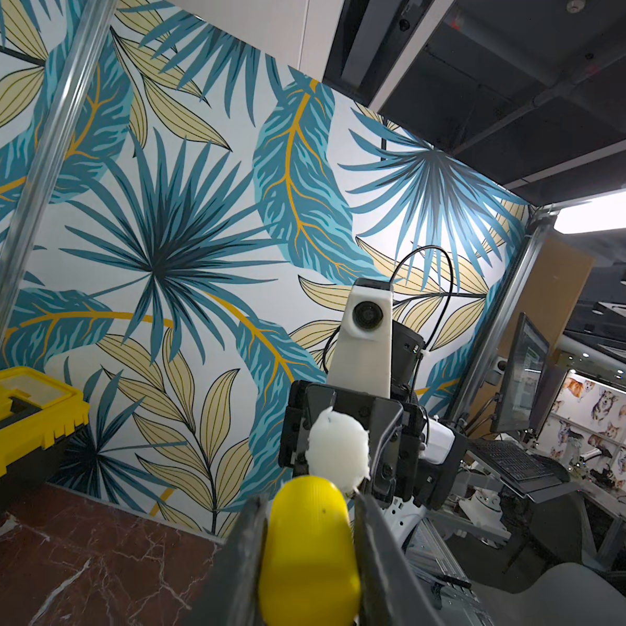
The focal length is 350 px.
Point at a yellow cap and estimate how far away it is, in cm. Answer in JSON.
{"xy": [311, 585], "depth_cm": 6.9}
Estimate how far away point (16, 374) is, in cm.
68.3
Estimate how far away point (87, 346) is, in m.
0.758
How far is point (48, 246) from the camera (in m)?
0.729
